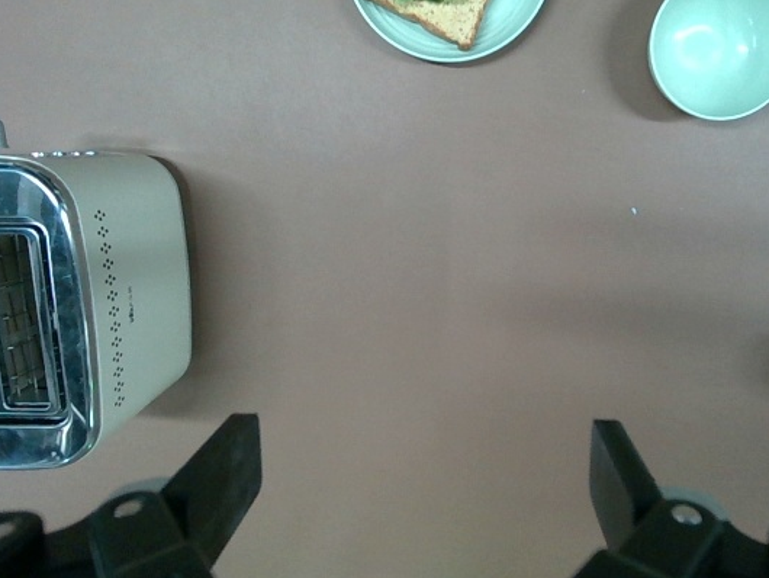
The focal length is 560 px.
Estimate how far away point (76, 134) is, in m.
0.577
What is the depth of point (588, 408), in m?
0.619
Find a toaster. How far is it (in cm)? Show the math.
Location: (90, 260)
Edges: (92, 151), (92, 448)
Size in pixels = 448 - 151 = 297 px
Physical size: about 25.0 cm
Depth = focal length * physical size / size in pixels = 560 * 25.0 / 297 = 47.1 cm
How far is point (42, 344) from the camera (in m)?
0.438
